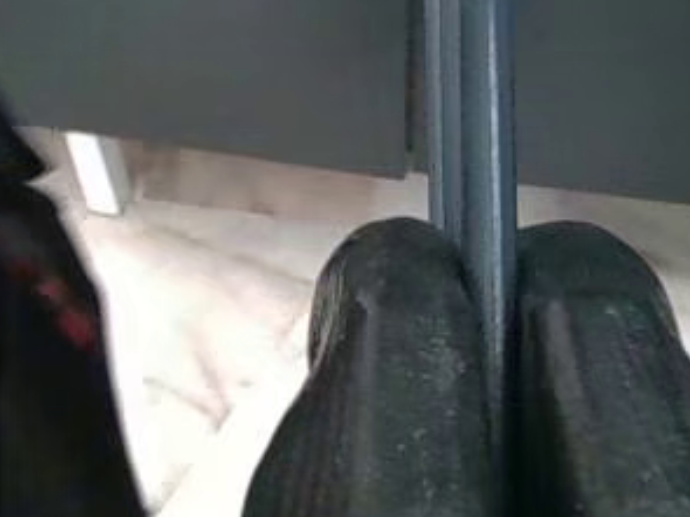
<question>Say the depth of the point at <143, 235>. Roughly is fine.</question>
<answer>107 centimeters</answer>
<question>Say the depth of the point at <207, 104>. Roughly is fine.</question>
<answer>84 centimeters</answer>
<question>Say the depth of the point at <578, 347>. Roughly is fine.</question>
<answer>7 centimeters</answer>
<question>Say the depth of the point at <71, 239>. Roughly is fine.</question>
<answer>25 centimeters</answer>
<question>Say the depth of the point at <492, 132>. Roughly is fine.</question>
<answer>9 centimeters</answer>
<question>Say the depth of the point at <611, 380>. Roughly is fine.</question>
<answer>7 centimeters</answer>
